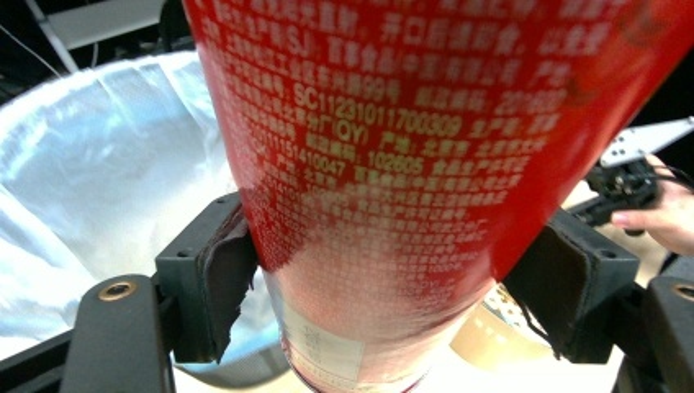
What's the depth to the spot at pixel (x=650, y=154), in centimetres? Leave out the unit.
41.8
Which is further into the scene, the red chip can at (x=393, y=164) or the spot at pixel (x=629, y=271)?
spot at pixel (x=629, y=271)
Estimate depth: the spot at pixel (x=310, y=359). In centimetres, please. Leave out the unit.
9.4
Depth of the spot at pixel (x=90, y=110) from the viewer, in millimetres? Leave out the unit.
282
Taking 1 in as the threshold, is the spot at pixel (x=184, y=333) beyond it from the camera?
yes
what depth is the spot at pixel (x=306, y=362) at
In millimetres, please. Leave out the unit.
99
